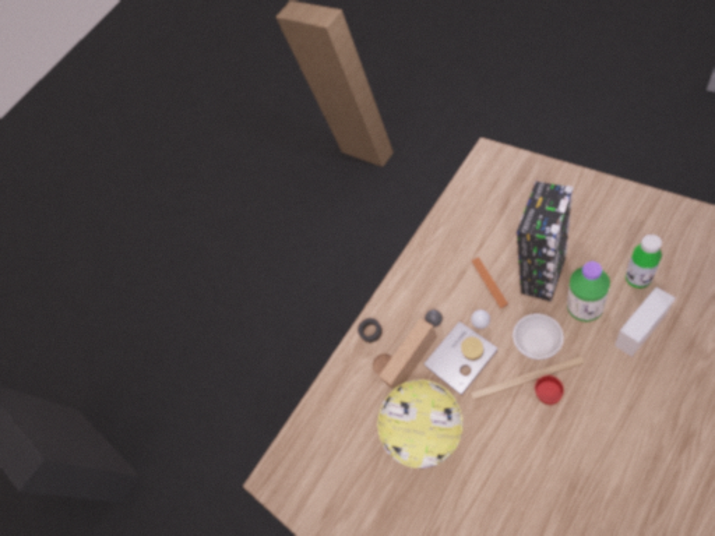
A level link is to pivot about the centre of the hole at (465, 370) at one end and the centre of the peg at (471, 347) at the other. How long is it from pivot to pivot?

about 2 inches

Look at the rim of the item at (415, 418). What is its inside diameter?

about 6 inches

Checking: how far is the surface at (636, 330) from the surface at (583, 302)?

about 4 inches

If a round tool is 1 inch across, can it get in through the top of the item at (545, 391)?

yes

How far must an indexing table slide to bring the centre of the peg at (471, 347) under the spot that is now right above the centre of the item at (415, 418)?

about 7 inches

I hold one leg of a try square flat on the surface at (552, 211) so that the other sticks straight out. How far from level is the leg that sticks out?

about 90°

